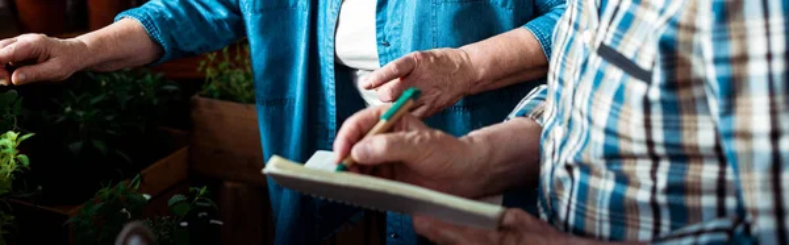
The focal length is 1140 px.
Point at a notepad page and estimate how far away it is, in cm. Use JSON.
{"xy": [382, 195], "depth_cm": 92.1}
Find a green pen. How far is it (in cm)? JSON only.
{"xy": [387, 120], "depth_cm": 98.7}
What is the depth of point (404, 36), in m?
1.380
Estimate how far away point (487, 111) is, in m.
1.428
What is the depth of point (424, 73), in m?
1.258
